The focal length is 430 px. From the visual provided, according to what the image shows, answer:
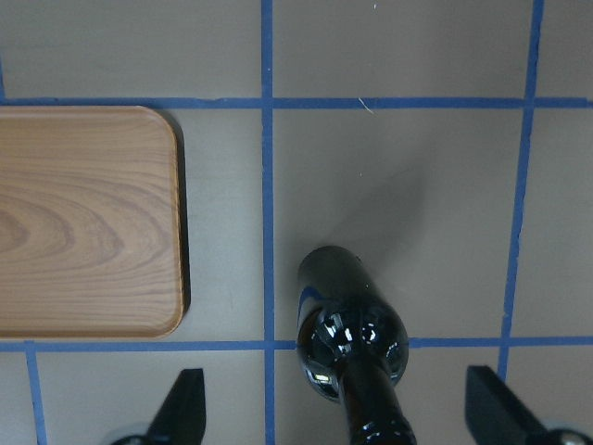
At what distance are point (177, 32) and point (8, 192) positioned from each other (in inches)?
8.61

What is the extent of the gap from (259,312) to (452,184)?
0.746ft

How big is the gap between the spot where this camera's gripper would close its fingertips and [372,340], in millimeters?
106

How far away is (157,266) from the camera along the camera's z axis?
0.42m

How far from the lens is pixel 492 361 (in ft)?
1.47

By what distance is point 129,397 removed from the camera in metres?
0.45

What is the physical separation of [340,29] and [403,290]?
0.838 ft

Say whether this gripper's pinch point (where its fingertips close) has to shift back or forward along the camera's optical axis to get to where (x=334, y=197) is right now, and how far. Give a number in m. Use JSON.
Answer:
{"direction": "forward", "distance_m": 0.253}

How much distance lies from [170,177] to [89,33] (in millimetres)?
145

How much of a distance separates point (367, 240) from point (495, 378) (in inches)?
11.39

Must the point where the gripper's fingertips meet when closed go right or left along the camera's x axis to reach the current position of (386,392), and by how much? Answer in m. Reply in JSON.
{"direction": "right", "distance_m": 0.032}

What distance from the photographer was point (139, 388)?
17.54 inches

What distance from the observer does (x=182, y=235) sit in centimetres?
41.6

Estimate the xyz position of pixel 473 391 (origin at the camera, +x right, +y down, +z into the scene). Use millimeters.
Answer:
(57, 55, 140)

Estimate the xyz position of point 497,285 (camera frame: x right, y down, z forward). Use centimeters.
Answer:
(19.9, 6.1, 43.2)

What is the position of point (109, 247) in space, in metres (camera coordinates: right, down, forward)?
(-0.183, 0.023, 0.416)

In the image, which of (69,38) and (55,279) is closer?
(69,38)

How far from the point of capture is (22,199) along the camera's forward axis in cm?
40.7

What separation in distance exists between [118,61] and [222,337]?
11.05 inches

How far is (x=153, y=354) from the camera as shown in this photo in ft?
1.44

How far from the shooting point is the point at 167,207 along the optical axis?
0.41 metres

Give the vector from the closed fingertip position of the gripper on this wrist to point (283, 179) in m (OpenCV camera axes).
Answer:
(-0.027, -0.100, 0.249)

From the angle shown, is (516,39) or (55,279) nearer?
(516,39)

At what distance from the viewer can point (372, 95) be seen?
397 millimetres
